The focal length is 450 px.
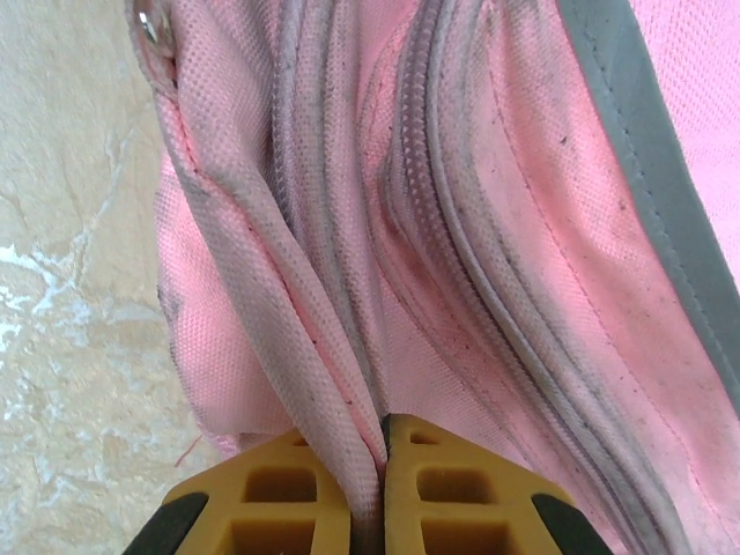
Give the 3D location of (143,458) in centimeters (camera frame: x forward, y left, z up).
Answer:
(16.0, 8.2, -6.5)

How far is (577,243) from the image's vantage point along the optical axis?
0.444 ft

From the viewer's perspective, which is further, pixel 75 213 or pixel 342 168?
pixel 75 213

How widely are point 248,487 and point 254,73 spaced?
0.071 m

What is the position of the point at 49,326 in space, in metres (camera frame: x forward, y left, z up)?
(0.142, 0.102, -0.016)

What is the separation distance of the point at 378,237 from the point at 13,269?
112 millimetres

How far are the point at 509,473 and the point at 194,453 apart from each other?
138 mm

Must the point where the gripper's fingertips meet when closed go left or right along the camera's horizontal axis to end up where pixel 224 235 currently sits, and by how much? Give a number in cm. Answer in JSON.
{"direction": "left", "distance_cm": 2.4}

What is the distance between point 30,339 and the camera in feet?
0.459

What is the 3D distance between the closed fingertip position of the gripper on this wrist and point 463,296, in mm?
49

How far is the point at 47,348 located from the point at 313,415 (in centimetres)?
11.9

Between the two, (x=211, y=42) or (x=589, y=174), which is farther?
(x=589, y=174)

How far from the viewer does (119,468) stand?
15.7 cm

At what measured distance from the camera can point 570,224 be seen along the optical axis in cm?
13.3

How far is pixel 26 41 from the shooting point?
0.425 ft

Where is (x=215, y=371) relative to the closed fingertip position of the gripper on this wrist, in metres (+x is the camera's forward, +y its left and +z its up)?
(0.002, 0.034, 0.015)

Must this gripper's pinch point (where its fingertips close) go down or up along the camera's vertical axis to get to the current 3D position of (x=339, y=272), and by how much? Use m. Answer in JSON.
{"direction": "up", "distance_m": 0.036}

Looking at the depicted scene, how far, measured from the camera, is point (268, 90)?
0.284ft

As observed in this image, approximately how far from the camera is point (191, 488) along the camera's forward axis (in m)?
0.064

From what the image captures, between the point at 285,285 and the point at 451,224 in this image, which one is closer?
the point at 285,285

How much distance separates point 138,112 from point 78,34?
0.085ft

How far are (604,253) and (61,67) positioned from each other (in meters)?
0.173

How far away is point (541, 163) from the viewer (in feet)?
0.421

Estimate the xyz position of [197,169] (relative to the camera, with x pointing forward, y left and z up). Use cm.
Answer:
(7.1, 2.8, 1.7)

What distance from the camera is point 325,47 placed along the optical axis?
3.66 inches

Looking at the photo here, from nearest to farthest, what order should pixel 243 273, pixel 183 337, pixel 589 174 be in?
pixel 243 273 → pixel 183 337 → pixel 589 174

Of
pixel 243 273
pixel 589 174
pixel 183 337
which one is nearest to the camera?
pixel 243 273
